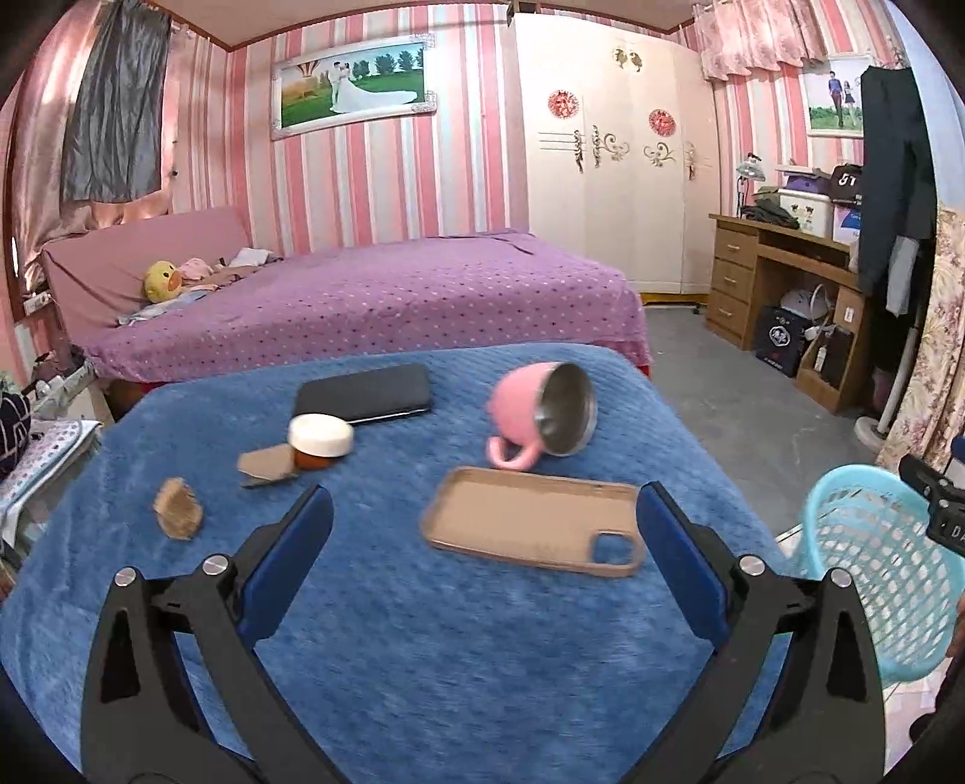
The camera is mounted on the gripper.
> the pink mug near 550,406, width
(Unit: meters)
roughly 0.094 meters
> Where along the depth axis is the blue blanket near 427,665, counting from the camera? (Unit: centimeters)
roughly 15.5 centimeters
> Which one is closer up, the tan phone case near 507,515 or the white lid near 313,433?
the tan phone case
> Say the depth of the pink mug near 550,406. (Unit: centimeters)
roughly 34.3 centimeters
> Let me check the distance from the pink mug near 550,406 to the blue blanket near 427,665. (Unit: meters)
roughly 0.246 meters
